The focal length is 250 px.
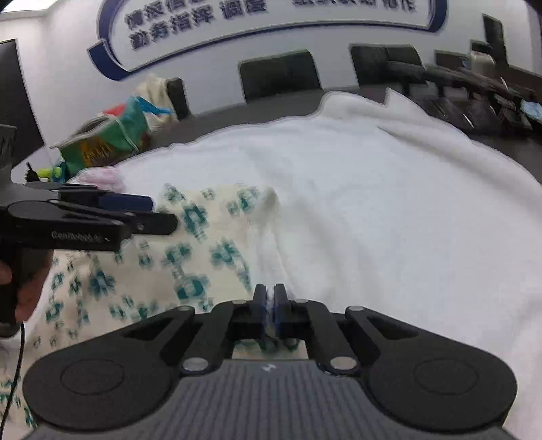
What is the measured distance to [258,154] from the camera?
43.2 cm

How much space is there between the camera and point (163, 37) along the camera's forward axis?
68.63 inches

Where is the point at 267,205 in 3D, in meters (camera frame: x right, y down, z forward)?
(-0.005, -0.025, 0.269)

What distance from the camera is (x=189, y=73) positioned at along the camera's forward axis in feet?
6.569

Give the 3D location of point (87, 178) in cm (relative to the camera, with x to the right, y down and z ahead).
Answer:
(-37.6, -10.4, 40.3)

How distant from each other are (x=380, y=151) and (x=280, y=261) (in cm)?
27.1

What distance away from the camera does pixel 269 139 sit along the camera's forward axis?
1.608ft

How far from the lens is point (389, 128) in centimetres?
40.1

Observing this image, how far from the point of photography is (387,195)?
0.857 feet

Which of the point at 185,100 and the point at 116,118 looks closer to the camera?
the point at 116,118

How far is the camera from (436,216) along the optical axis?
216 millimetres

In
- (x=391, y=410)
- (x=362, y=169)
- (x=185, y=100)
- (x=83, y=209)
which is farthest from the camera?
(x=185, y=100)

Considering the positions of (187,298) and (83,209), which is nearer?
(83,209)

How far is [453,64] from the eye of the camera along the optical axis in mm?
1681

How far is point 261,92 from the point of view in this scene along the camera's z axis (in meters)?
1.404

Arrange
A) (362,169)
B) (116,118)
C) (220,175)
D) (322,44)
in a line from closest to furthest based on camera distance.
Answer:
(362,169) < (220,175) < (116,118) < (322,44)

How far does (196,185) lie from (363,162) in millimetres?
258

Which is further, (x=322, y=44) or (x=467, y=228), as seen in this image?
(x=322, y=44)

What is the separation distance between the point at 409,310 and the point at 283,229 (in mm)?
143

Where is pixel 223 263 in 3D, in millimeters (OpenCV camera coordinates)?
(-43, 30, 217)

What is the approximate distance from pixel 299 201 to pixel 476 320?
216 millimetres

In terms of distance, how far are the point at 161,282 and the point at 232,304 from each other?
139mm

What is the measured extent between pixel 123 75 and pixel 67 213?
2.728 metres
